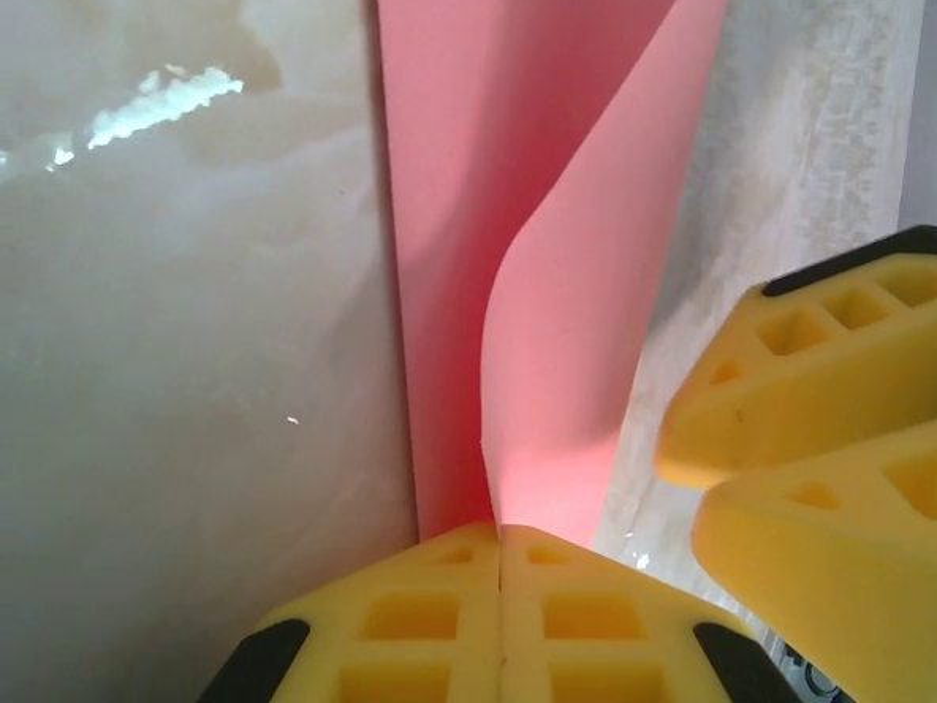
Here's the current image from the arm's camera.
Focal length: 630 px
How far ahead of the fingertips, in the direction they point, is the salmon-pink paper sheet at x=546, y=65? -> 3.7 cm.
Shift needed to aim at the salmon-pink paper sheet at x=546, y=65, excluding any forward motion? -> Right: 0.7 cm, up: 6.6 cm.
